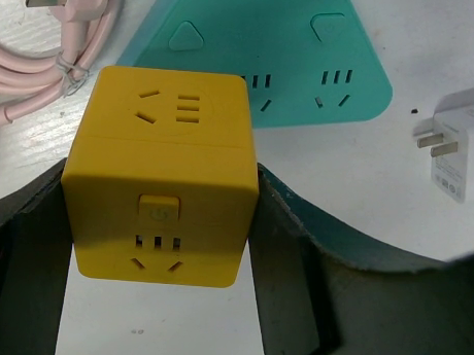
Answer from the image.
Query: Give the 3D distance separating the yellow cube socket at (x=159, y=178) and the teal triangular socket block at (x=256, y=6).
Result: 3.9 in
Query: Give your best guess for how wide the yellow cube socket is.
Result: 2.2 in
Query: Distance of the plug at (x=470, y=144) from the lens?
Result: 8.9 in
Query: Where along the depth axis is the yellow cube socket, counting from the camera?
Result: 4.6 in
